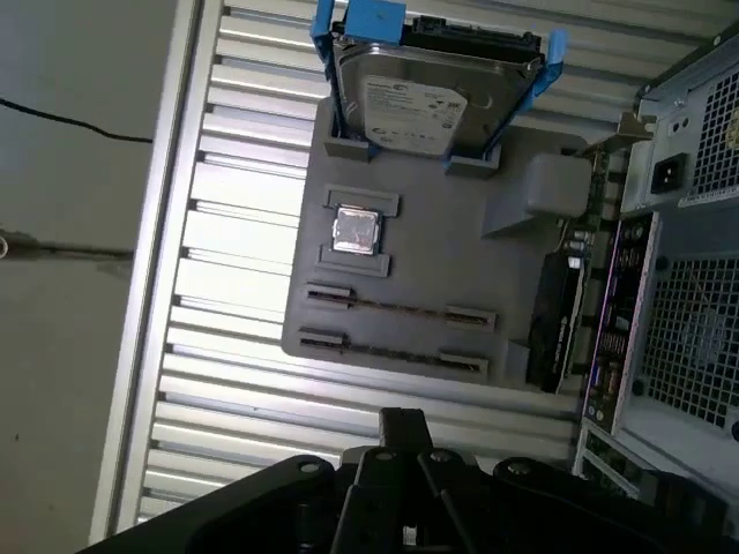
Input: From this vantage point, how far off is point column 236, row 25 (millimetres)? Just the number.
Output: 364
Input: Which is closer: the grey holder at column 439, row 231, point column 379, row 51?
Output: point column 379, row 51
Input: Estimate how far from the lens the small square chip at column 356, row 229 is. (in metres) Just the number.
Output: 0.346
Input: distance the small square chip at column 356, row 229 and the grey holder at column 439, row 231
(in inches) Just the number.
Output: 2.6
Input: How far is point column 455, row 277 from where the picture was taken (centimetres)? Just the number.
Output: 35.7
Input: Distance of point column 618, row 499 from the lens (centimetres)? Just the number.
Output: 9.4
